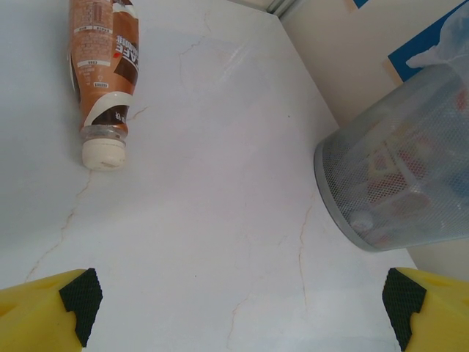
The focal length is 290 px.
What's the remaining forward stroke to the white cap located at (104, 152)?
The white cap located at (104, 152): 14.1 cm.
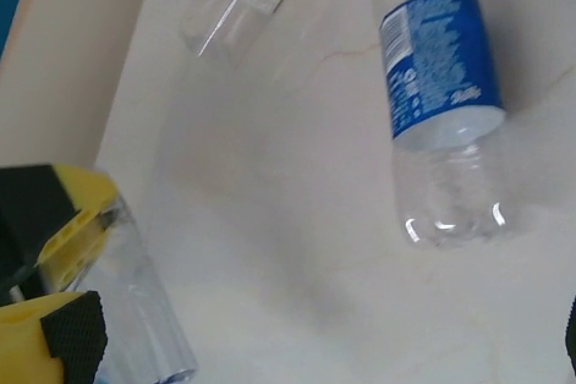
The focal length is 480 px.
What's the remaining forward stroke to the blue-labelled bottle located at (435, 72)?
The blue-labelled bottle located at (435, 72): 17.2 cm.
